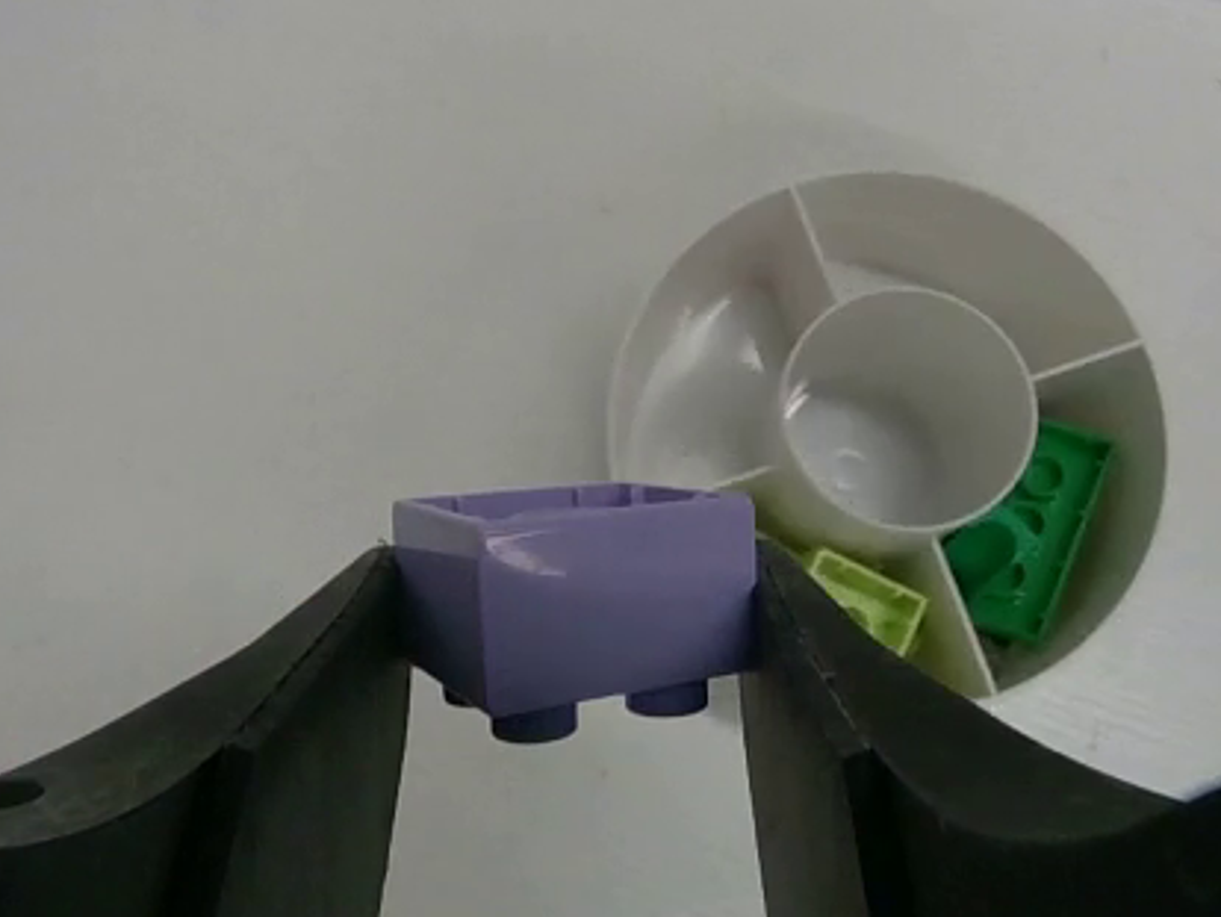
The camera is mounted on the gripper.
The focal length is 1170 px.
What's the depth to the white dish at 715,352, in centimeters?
about 40.7 centimeters
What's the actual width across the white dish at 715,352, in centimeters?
about 10.8 centimeters
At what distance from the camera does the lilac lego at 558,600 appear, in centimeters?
about 12.5 centimeters
